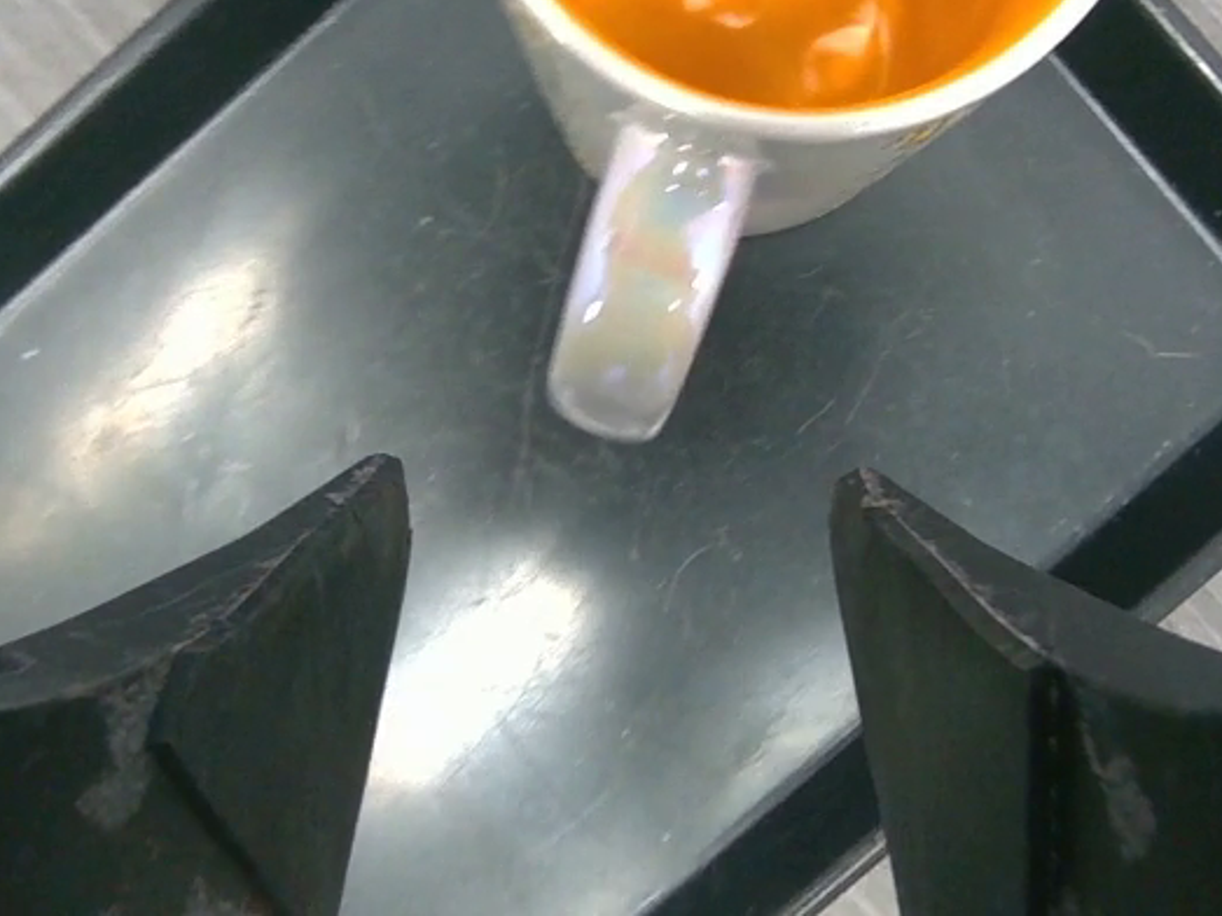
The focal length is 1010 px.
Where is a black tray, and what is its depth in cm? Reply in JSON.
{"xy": [225, 297], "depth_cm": 24.2}
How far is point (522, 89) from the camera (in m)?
0.240
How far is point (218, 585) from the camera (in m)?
0.098
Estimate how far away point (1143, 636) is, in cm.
8.6
